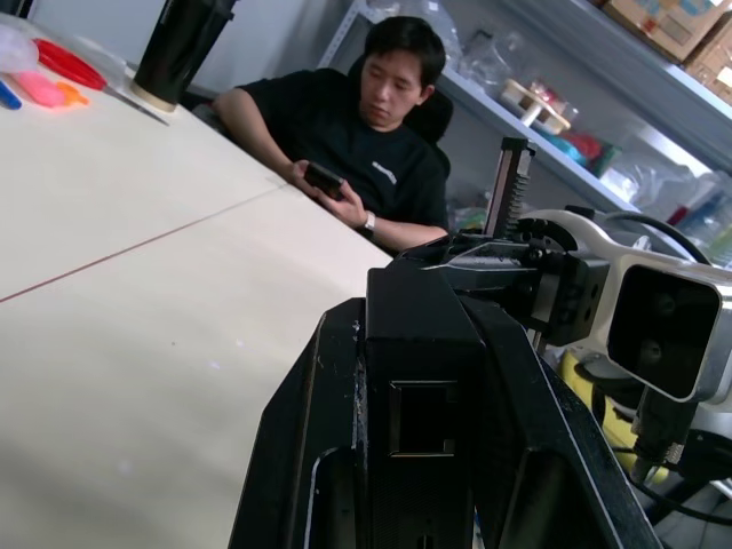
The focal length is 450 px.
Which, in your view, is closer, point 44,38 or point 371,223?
point 44,38

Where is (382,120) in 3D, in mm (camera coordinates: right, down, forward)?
(38, -382, 1110)

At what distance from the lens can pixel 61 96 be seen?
17.14 inches

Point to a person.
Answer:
(367, 138)

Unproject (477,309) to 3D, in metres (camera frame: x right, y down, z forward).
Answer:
(0.020, 0.006, 0.082)

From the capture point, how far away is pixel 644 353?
0.518 feet

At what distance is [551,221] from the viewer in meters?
0.20

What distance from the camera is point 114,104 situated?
0.53m

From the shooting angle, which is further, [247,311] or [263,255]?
[263,255]

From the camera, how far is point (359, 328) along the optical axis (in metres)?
0.08

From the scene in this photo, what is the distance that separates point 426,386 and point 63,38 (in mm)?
743

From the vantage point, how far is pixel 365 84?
1.08 meters

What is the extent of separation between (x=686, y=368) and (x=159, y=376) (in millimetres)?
235

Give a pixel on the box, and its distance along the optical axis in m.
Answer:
(666,21), 1.295 m

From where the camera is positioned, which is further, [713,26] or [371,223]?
[713,26]

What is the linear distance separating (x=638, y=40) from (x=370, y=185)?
0.96m

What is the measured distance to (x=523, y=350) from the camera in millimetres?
70

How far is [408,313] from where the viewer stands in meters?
0.08
